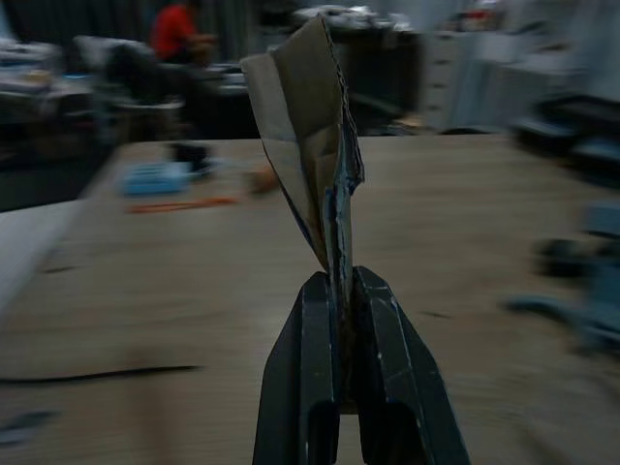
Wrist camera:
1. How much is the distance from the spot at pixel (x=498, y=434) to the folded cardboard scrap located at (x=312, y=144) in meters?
roughly 0.208 m
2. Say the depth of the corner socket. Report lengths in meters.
This photo doesn't show any corner socket.
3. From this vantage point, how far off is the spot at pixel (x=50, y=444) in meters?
roughly 0.224 m
